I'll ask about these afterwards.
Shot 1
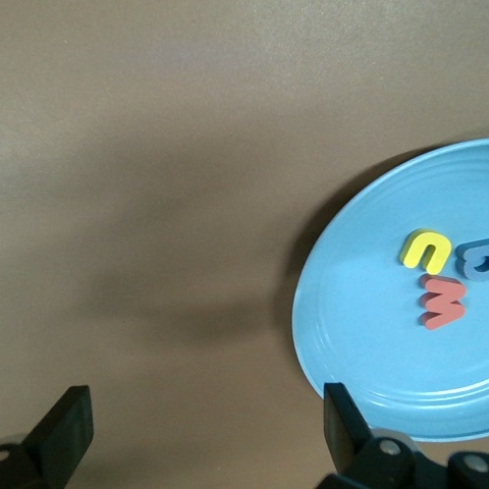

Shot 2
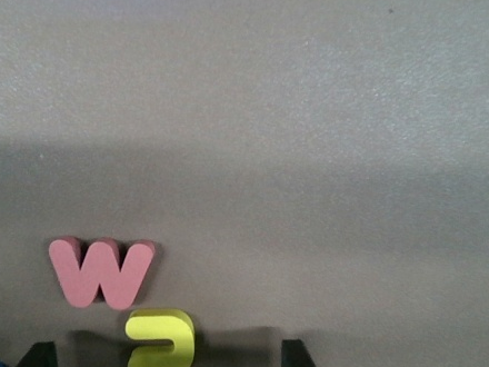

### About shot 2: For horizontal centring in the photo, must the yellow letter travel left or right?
right

